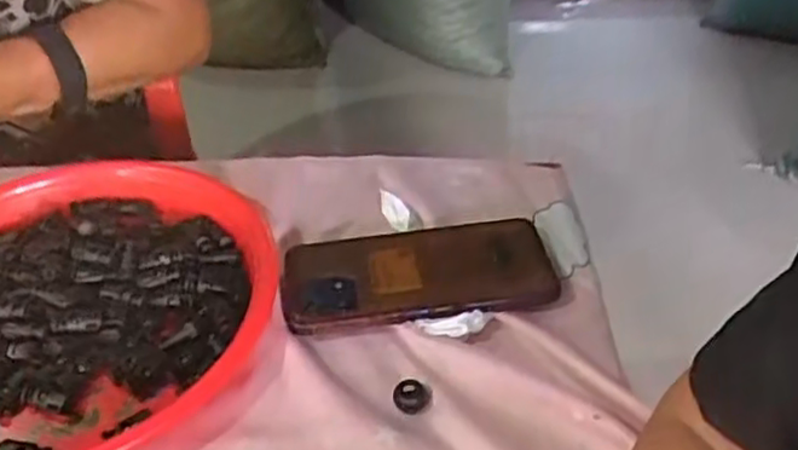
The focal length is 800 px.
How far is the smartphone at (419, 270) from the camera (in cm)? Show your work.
Edge pixels: (280, 292), (551, 260)
Real size parallel to the image plane ≈ 17.2 cm
Size in pixels = √((551 − 280)² + (292 − 260)²) = 273 px
Depth = focal length × real size ÷ size in pixels = 800 × 17.2 ÷ 273 = 50.4 cm
